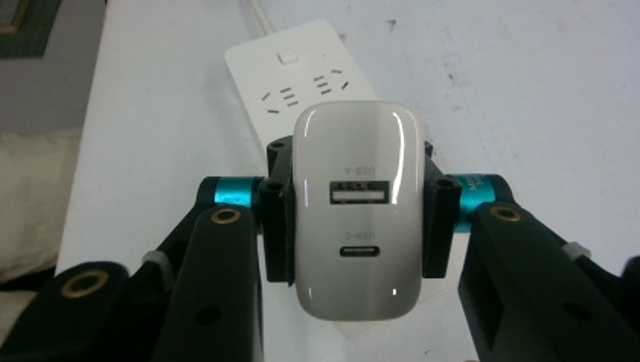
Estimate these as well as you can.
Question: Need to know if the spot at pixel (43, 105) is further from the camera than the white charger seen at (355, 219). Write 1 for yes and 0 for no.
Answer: 1

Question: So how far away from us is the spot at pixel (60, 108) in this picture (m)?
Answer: 1.016 meters

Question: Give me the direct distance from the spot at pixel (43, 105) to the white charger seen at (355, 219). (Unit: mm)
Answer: 1297 millimeters

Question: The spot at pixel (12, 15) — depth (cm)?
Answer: 116.3 centimeters

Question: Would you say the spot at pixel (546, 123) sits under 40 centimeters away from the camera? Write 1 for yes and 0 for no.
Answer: 1

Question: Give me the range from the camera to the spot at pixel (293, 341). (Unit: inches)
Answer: 7.7 inches

